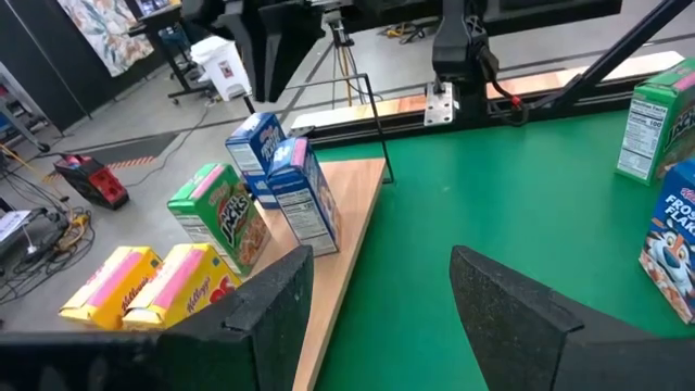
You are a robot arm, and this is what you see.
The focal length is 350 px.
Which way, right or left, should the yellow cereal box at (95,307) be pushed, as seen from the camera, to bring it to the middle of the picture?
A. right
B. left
A.
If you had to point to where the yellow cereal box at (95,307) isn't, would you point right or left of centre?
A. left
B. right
B.
